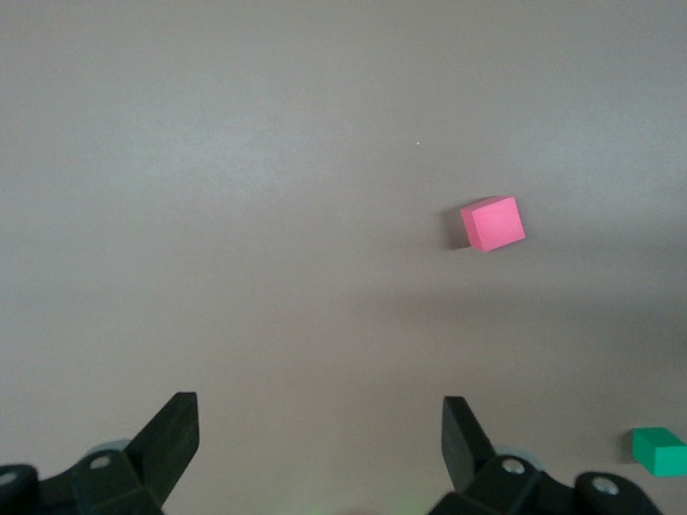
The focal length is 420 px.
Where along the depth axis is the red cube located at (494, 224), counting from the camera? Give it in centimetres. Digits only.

55.7

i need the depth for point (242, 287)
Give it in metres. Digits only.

0.639

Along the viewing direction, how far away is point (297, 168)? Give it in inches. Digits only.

23.9

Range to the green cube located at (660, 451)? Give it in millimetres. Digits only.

622

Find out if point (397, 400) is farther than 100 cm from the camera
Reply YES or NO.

NO

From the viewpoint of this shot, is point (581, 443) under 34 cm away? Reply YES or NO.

NO

